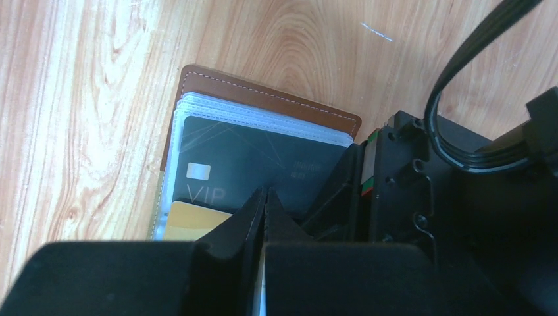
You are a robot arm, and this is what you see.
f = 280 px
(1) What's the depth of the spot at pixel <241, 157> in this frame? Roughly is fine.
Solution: about 15 cm
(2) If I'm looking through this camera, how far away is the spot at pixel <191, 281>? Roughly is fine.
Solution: about 3 cm
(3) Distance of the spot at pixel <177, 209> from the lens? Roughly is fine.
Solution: about 14 cm
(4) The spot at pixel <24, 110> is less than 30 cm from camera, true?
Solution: yep
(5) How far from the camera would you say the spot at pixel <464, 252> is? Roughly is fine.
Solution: about 9 cm
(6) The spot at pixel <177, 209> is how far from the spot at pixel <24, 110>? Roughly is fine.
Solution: about 9 cm
